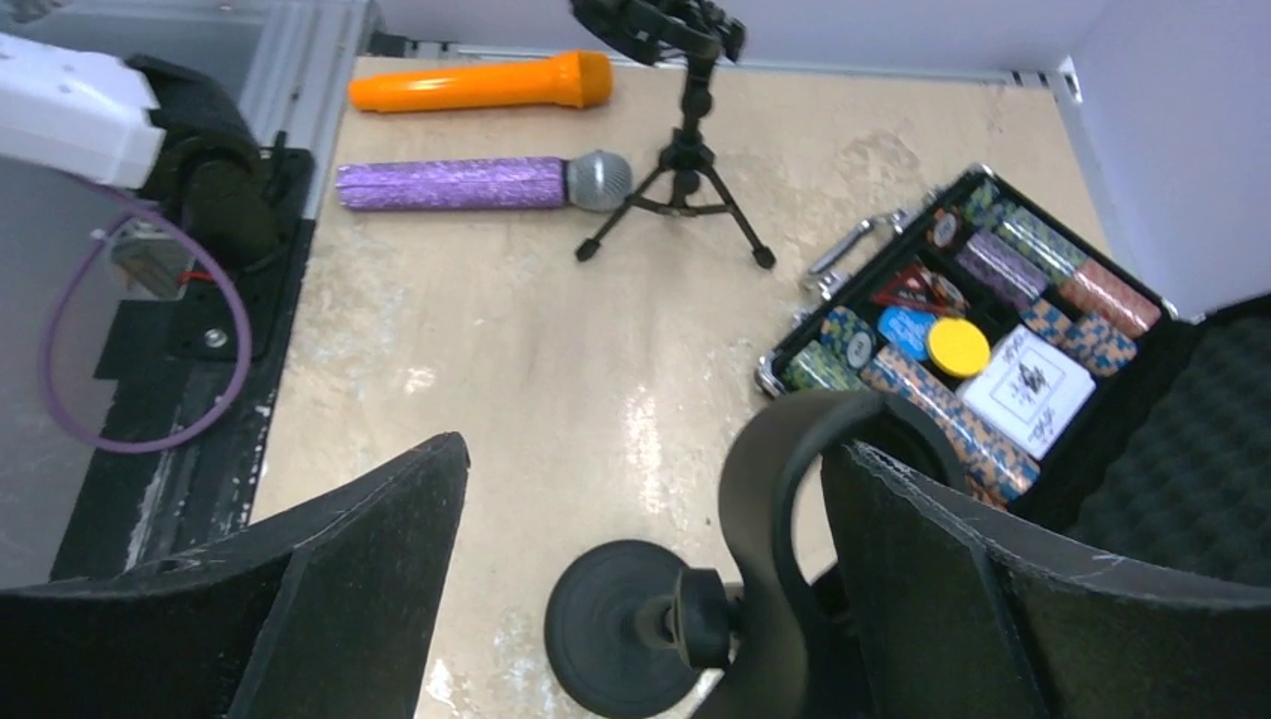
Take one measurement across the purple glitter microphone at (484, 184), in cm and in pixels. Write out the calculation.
Real size ≈ 4.0 cm
Endpoints: (484, 159), (484, 208)
Apparent size = 208 - 159 = 49 px
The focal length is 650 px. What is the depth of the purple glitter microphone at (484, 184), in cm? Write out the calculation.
Distance = focal length × real size / apparent size = 650 × 4.0 / 49 = 53.1 cm
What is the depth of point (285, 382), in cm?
48.5
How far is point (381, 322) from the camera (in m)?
0.511
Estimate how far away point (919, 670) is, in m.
0.100
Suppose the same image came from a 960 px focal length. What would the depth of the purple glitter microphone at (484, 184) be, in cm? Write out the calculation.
Distance = focal length × real size / apparent size = 960 × 4.0 / 49 = 78.4 cm
